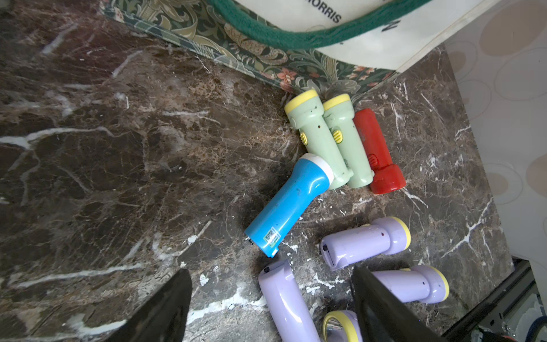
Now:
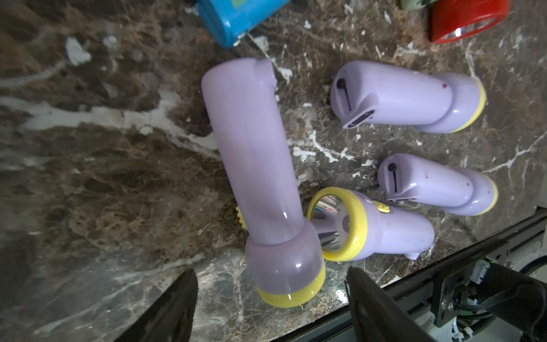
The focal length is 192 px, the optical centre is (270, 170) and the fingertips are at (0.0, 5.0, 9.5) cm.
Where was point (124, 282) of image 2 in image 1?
out of view
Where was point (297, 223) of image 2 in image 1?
out of view
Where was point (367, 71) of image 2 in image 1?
[336, 245]
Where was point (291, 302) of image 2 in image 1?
out of view
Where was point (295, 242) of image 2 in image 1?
out of view
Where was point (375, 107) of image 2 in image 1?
[345, 264]
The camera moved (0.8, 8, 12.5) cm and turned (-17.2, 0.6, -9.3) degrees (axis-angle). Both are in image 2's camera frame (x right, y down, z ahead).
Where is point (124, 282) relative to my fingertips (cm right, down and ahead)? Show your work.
In image 1: out of view, so can't triangulate
Depth ≈ 10.7 cm
Right of the camera ≈ -8.2 cm
Down from the camera ≈ 5.8 cm
Offset = (right, down, depth) - fingertips = (-8.2, 5.8, 10.7) - (0.0, 5.0, 9.5) = (-8.2, 0.8, 1.2) cm
Would closing now pinch that exact spot? no
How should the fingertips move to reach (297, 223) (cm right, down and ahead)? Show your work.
In image 1: out of view, so can't triangulate
Depth ≈ 10.5 cm
Right of the camera ≈ 1.4 cm
Down from the camera ≈ 2.7 cm
Offset = (right, down, depth) - fingertips = (1.4, 2.7, 10.5) - (0.0, 5.0, 9.5) = (1.4, -2.3, 1.0) cm
Would closing now pinch that exact spot? no
